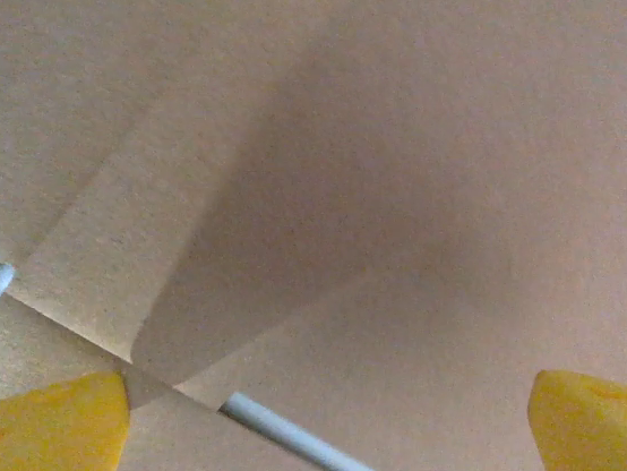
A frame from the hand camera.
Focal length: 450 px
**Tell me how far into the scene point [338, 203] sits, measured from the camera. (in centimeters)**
~9.2 cm

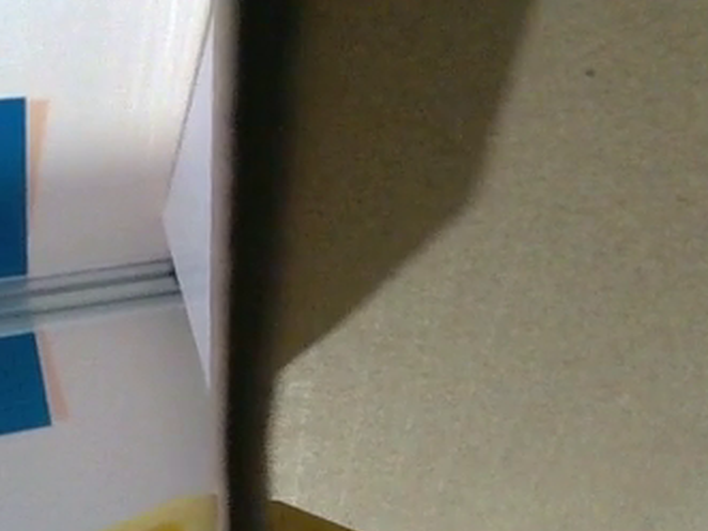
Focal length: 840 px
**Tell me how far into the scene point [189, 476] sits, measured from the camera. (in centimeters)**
~76.1 cm

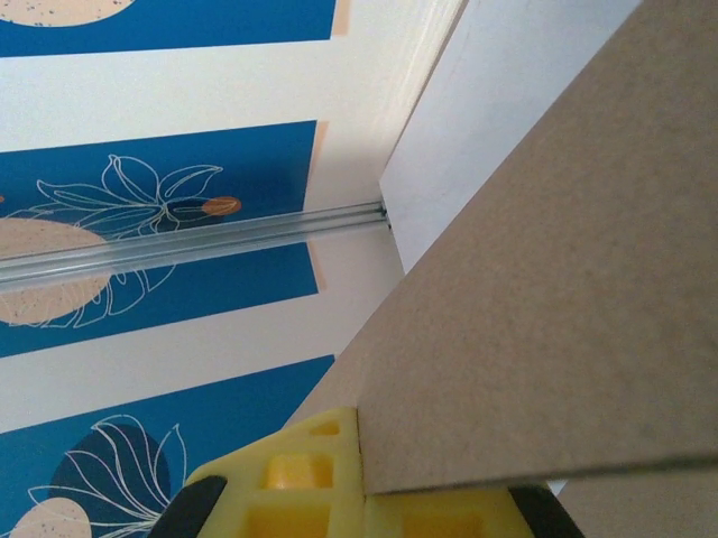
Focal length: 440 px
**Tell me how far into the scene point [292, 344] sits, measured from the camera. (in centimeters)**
~72.8 cm

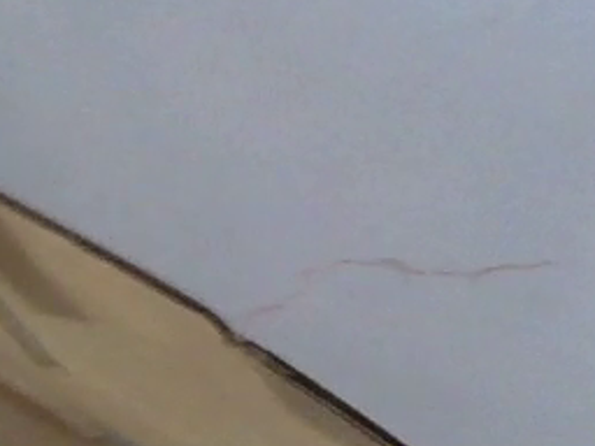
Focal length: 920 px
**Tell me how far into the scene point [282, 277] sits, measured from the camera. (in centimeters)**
~27.0 cm

